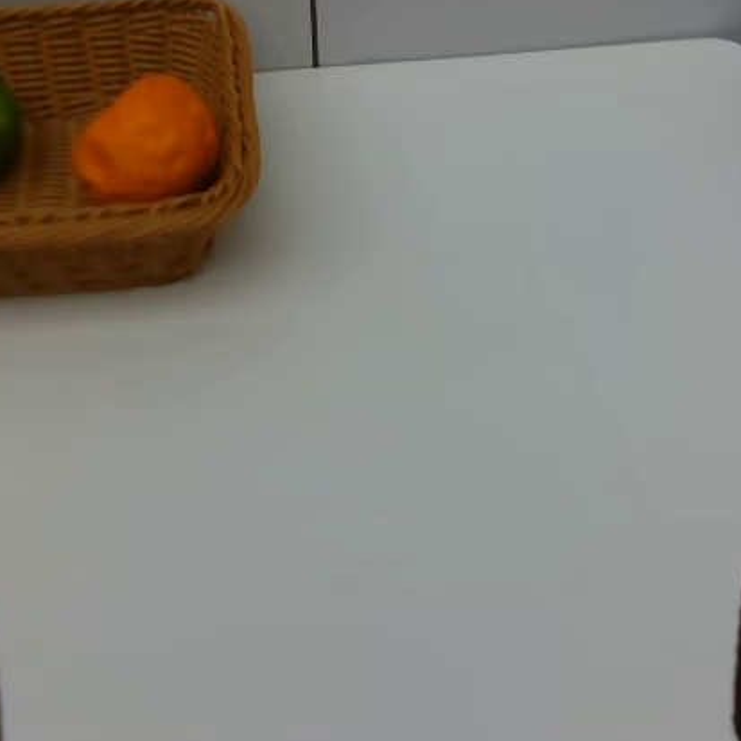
* **forward reach from the jaw tips to the tan basket @ [33, 235]:** 372mm
* **end effector to the orange @ [148, 149] axial:** 414mm
* **the tan basket @ [33, 235] sideways distance from gripper:** 134mm left
* **the orange @ [148, 149] horizontal side vs hand:** left
